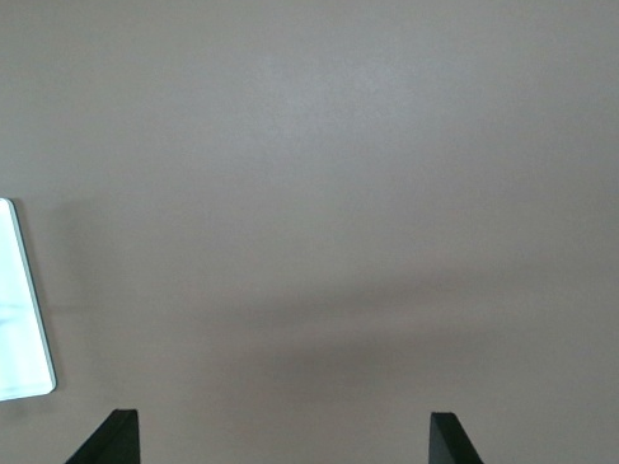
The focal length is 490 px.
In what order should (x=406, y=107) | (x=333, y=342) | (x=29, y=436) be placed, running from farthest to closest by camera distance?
(x=29, y=436) → (x=333, y=342) → (x=406, y=107)

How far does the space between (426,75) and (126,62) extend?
33.1 centimetres

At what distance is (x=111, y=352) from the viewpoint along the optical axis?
59.1 centimetres

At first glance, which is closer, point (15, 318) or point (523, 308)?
point (523, 308)

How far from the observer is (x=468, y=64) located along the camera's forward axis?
1.713ft

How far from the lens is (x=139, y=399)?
595 mm

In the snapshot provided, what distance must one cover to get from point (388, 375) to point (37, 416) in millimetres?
434

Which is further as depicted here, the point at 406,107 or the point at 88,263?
the point at 88,263

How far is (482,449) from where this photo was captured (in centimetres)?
56.9

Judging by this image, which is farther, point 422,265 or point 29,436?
point 29,436

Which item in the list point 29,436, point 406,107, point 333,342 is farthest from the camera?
point 29,436

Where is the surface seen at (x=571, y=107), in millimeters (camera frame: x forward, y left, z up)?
(519, -280, 133)

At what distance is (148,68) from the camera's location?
0.549m

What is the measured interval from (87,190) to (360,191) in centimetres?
31.3

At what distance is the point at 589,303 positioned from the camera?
21.28 inches

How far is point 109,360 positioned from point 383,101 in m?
0.439

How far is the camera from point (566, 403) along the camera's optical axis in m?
0.555

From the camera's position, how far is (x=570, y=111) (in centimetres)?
52.0

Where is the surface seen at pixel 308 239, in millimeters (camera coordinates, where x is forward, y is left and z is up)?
(557, 1, -9)

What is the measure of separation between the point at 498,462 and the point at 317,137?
0.432 m

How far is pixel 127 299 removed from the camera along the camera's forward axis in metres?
0.581

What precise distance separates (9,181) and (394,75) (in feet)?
1.500

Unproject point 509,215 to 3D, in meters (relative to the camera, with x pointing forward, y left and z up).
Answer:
(0.537, -0.220, 0.018)
